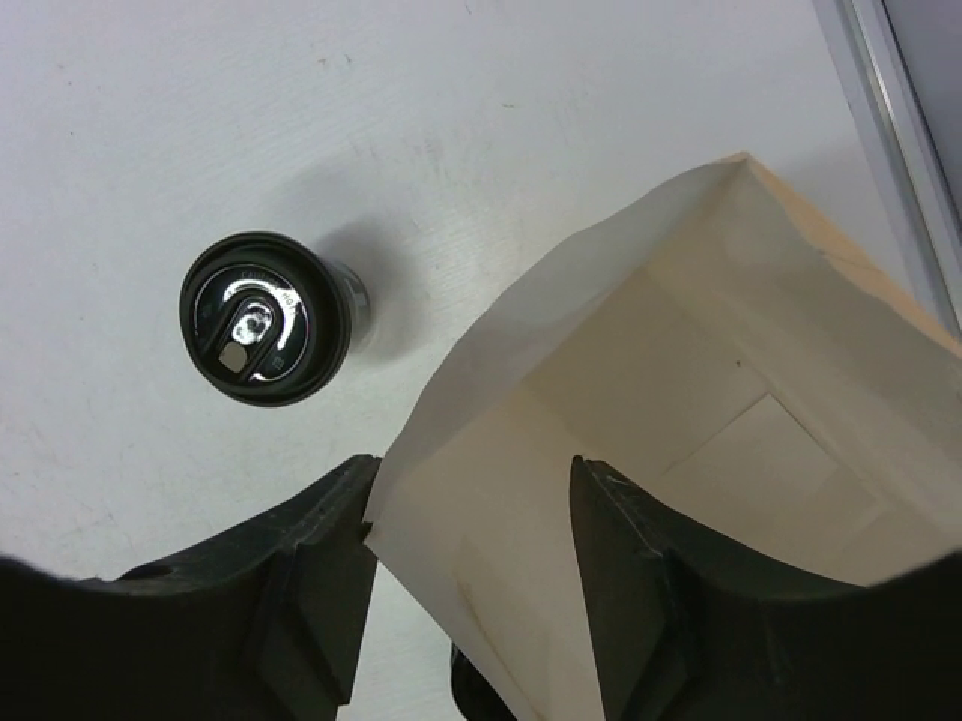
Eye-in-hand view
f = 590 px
If the gripper slid straight sideways into the black lid, which side of the black lid, as the camera sees it, would not take the hit, right or left?
(A) right
(B) left
(B) left
If the paper bag at (x=710, y=344) must end up exactly halfway across the photo, which way does it travel, right or left?
(A) left
(B) right
(A) left
To slide the paper bag at (x=710, y=344) toward the centre of the photo, which side of it should I push, right or left?
(A) left
(B) right
(B) right
Would panning the wrist camera slightly right bring the black lid nearer the image centre?
(A) no
(B) yes
(A) no
